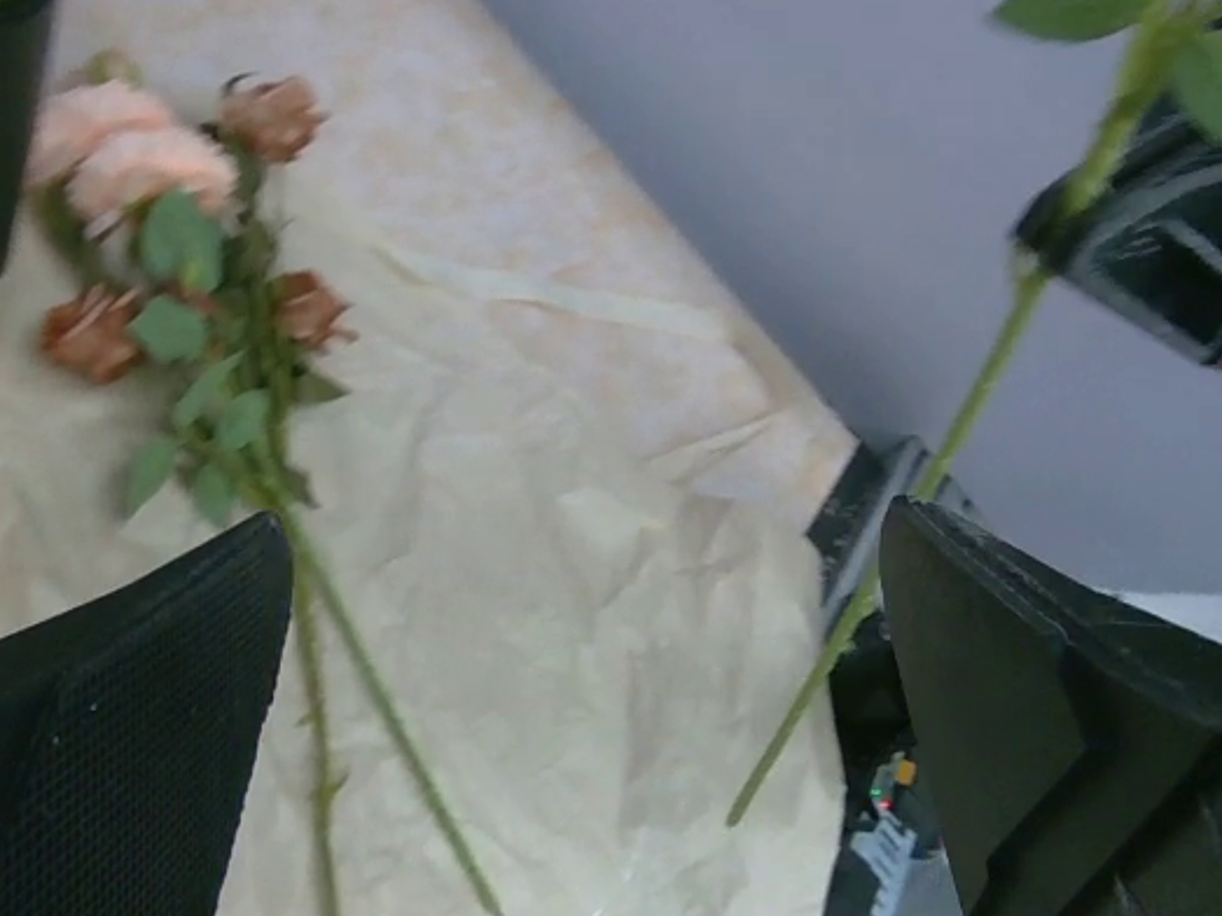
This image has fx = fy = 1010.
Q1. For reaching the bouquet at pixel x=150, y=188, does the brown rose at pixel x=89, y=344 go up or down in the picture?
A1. Up.

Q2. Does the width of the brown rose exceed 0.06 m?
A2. No.

